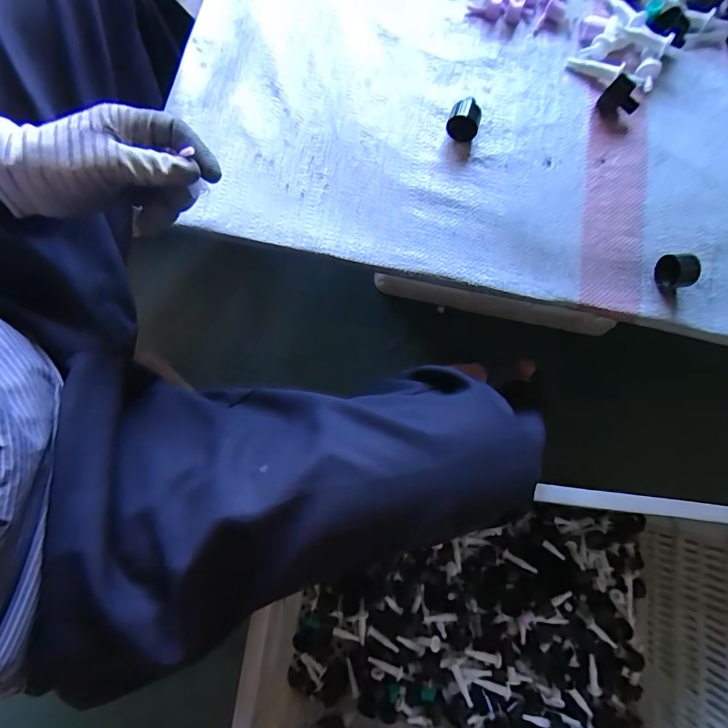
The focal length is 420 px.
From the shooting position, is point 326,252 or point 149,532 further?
point 326,252

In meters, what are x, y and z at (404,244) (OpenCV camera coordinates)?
(0.040, -0.116, 0.409)

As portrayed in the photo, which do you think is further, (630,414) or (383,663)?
(630,414)

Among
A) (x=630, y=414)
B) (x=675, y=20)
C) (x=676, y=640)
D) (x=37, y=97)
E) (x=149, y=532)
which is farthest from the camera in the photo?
(x=630, y=414)

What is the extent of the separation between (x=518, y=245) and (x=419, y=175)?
0.393 feet

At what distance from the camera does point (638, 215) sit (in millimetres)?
410

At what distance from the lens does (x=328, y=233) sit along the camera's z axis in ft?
1.354

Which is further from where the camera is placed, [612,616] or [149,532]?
[612,616]

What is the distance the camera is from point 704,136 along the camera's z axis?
42.9 cm

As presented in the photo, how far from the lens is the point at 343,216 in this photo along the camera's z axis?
0.415m

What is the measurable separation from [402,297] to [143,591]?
647mm

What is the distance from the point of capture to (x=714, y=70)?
0.450m

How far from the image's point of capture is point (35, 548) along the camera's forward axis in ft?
0.954

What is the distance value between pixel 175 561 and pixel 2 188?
11.54 inches

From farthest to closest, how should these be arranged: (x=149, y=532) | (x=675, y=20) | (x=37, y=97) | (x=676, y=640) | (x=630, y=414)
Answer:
(x=630, y=414) → (x=676, y=640) → (x=675, y=20) → (x=37, y=97) → (x=149, y=532)

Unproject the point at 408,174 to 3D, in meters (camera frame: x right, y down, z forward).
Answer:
(0.045, -0.189, 0.423)

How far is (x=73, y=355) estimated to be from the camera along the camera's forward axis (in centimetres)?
33.0

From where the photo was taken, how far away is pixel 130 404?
38.6 centimetres

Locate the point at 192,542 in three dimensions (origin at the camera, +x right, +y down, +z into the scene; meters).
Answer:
(-0.124, 0.130, 0.308)

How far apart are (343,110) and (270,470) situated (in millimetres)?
362

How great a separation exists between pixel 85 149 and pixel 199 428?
0.225 m

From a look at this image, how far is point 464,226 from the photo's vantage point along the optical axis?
41.2cm

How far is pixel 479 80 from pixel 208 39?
11.58 inches
